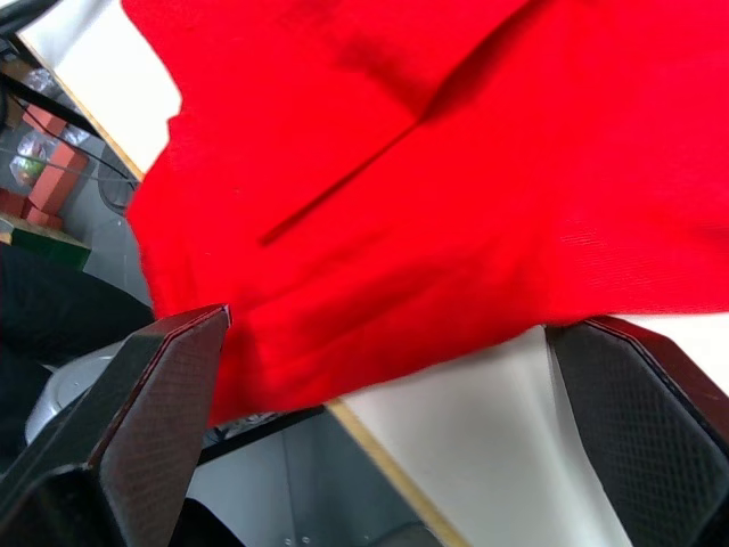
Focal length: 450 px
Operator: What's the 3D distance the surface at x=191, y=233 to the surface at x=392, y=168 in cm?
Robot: roughly 5.9 centimeters
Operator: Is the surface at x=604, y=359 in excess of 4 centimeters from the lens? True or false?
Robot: True.
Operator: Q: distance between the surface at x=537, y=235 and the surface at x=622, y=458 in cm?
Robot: Roughly 4.4 centimeters.
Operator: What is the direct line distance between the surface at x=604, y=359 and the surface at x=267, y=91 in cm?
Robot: About 10.9 centimeters.
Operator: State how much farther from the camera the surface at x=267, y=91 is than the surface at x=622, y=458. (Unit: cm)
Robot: by 5.4 centimeters
